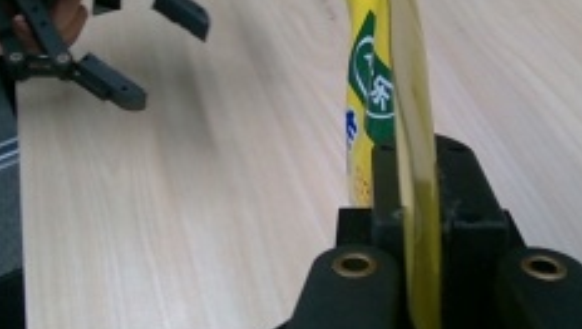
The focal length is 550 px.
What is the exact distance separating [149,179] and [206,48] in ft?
0.407

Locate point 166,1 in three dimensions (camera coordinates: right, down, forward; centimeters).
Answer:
(-7.8, -10.5, 35.7)

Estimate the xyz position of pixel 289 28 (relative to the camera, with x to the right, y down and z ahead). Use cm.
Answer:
(0.0, -11.1, 44.4)

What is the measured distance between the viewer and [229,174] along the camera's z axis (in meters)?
0.382

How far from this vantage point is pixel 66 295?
1.195ft

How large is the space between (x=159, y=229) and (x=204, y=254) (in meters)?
0.039

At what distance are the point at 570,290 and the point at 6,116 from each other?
5.121ft

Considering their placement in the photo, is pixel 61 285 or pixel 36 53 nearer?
pixel 36 53

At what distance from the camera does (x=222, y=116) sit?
0.411 m

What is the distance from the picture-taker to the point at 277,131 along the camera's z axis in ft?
1.281

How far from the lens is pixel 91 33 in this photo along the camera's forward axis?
0.502 meters

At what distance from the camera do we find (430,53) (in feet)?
1.290

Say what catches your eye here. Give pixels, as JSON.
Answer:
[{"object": "pouch", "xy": [385, 71]}]

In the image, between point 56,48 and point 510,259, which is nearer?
point 510,259

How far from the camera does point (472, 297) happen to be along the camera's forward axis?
0.257 feet

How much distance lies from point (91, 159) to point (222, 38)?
138 mm

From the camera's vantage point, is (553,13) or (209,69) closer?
(553,13)

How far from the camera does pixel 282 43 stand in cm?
43.7
